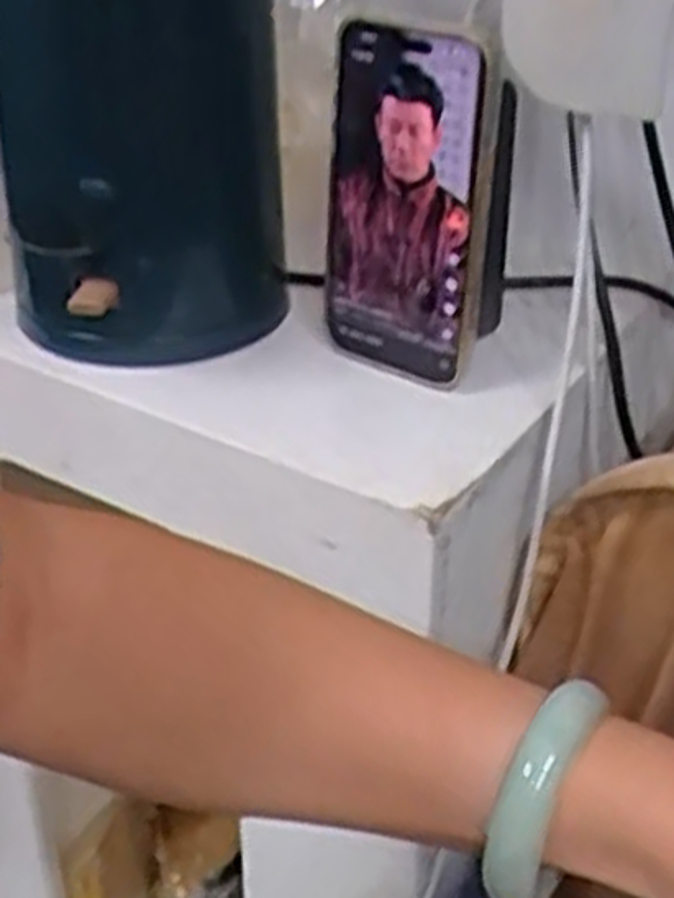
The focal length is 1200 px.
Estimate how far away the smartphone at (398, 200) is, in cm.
53.6
